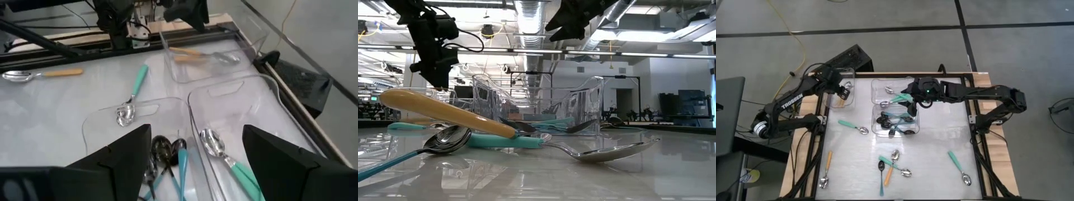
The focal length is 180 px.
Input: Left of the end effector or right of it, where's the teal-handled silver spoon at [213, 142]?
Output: right
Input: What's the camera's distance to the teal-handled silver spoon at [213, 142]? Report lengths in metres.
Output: 0.356
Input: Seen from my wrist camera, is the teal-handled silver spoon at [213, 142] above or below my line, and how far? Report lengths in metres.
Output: 0.147 down
